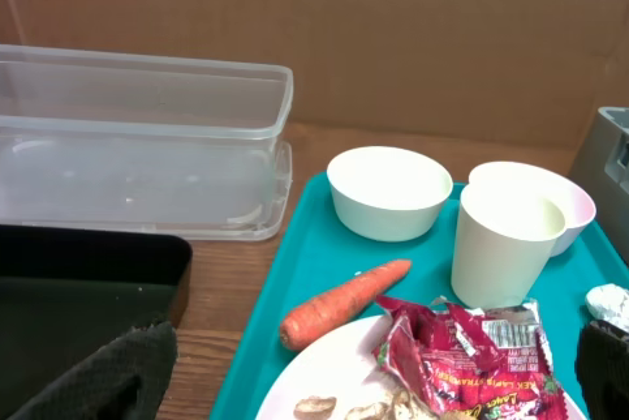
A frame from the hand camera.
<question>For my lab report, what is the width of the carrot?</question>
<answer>approx. 2.2 cm</answer>
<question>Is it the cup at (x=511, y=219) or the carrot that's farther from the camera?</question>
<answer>the cup</answer>
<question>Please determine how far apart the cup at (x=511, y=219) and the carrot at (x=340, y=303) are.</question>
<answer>approx. 15.0 cm</answer>
